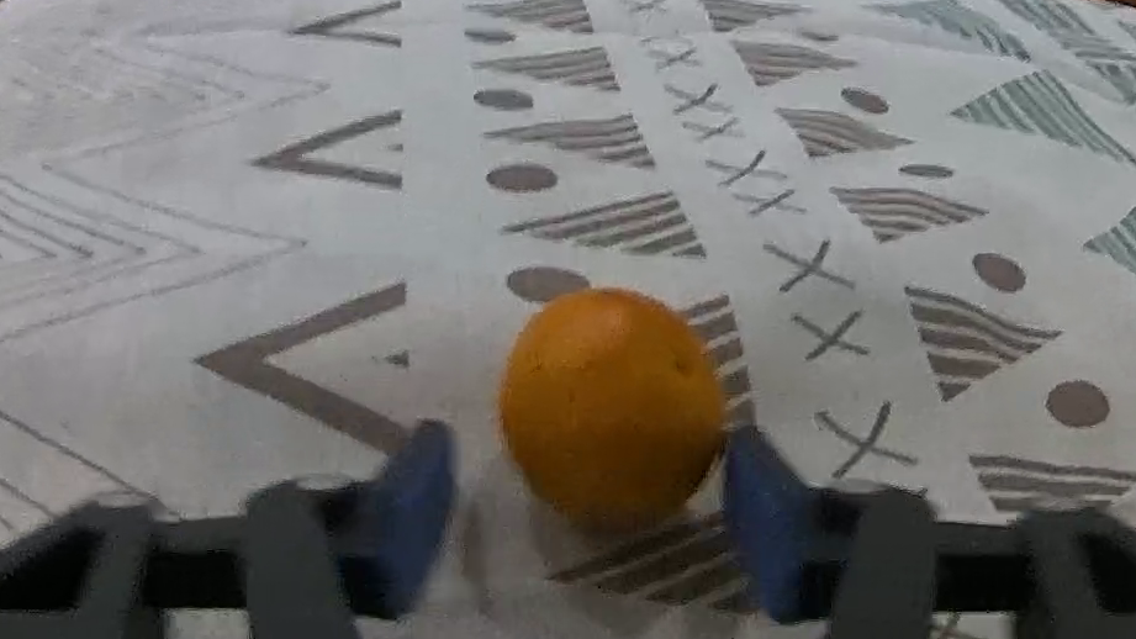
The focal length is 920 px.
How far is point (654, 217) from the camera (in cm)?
23.3
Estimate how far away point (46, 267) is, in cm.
19.0
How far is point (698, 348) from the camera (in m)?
0.16
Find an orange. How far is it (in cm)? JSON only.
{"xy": [612, 404], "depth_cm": 14.7}
